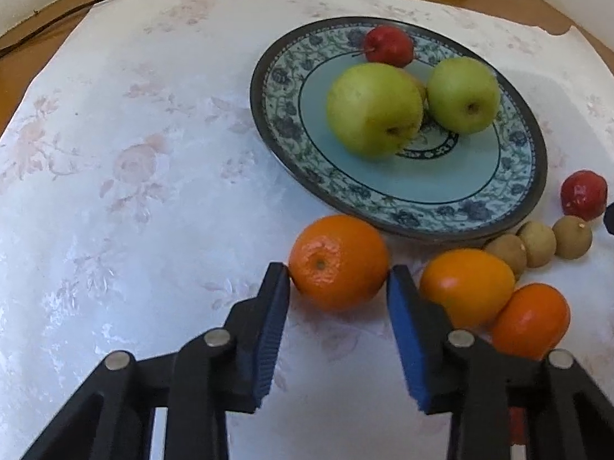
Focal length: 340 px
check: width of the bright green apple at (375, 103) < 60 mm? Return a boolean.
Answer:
True
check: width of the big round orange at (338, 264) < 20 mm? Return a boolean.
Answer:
False
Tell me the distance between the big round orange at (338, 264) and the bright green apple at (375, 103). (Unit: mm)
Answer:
Straight line: 69 mm.
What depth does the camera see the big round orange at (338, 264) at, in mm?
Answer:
It's roughly 108 mm from the lens.
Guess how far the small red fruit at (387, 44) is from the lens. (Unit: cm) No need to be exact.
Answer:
Around 19 cm.
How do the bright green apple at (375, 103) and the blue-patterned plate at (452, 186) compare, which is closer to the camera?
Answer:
The bright green apple, by the look of it.
